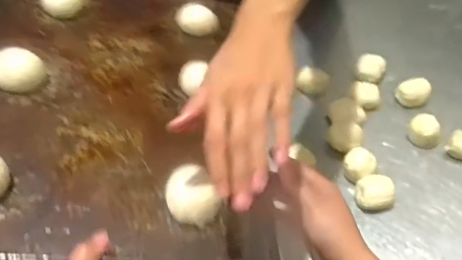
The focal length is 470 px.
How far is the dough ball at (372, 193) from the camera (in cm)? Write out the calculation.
Endpoints: (354, 193), (395, 193)
Physical span ≈ 6.5 cm
Apparent span = 395 - 354 = 41 px
Depth = focal length * physical span / apparent span = 470 * 6.5 / 41 = 74.5 cm
